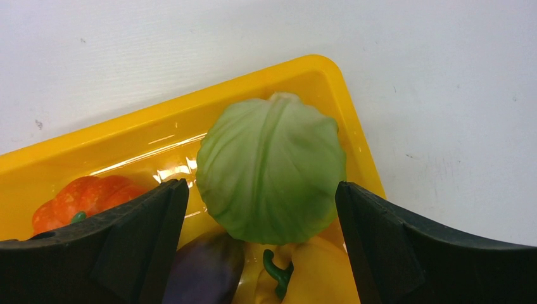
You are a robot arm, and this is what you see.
Report fingertip-to-yellow tray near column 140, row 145 range. Answer: About 4.3 inches
Report fingertip-to-orange pumpkin range. Answer: About 4.4 inches
Report fingertip-to-dark eggplant range. Answer: About 2.9 inches
